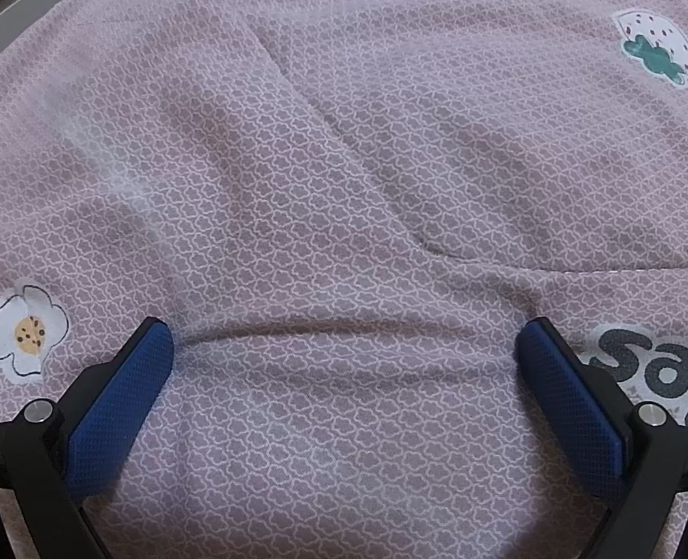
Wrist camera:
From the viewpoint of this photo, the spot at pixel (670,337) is 9.3 centimeters away.
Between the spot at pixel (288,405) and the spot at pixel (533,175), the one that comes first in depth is the spot at pixel (288,405).
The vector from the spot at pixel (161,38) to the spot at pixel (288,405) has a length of 14.7 centimeters.
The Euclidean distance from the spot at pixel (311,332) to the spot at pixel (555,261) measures 6.5 centimeters.
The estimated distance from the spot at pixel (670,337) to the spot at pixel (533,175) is 6.5 centimeters.
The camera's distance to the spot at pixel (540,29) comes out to 14.1 centimeters.
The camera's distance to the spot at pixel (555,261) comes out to 10.2 centimeters.
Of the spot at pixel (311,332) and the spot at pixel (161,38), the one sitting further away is the spot at pixel (161,38).
